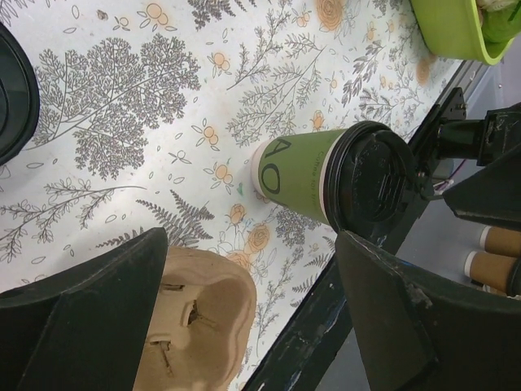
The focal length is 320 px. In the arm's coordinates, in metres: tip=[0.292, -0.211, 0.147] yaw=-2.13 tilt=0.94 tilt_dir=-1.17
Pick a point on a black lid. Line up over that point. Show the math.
Black lid: at (19, 87)
Spot straight below the gripper: (149, 200)
Offset right in the image ~ -0.079 m
Offset up in the image ~ 0.072 m
Image right, in the arm's axes = (cos(yaw), sin(yaw)) = (cos(-2.13), sin(-2.13)) = (-0.531, -0.848)
Image up, in the arm's axes = (-sin(yaw), cos(yaw)) = (0.848, -0.531)
Move = offset right * image right + offset up * image up = -0.079 * (-0.531, -0.848) + 0.072 * (0.848, -0.531) = (0.103, 0.029) m
Target = tip + move = (0.292, -0.211) + (0.103, 0.029) = (0.395, -0.182) m
Distance to move = sqrt(0.103**2 + 0.029**2) = 0.107 m
Already lined up (within 0.02 m)? 0.107 >= 0.02, so no
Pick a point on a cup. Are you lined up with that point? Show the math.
Cup: at (340, 177)
Spot straight below the gripper: (149, 200)
Offset right in the image ~ 0.089 m
Offset up in the image ~ 0.022 m
Image right, in the arm's axes = (cos(yaw), sin(yaw)) = (cos(-2.13), sin(-2.13)) = (-0.531, -0.848)
Image up, in the arm's axes = (-sin(yaw), cos(yaw)) = (0.848, -0.531)
Move = offset right * image right + offset up * image up = 0.089 * (-0.531, -0.848) + 0.022 * (0.848, -0.531) = (-0.029, -0.087) m
Target = tip + move = (0.292, -0.211) + (-0.029, -0.087) = (0.263, -0.298) m
Distance to move = sqrt((-0.029)**2 + (-0.087)**2) = 0.092 m
Lined up (within 0.02 m)? 0.092 >= 0.02, so no
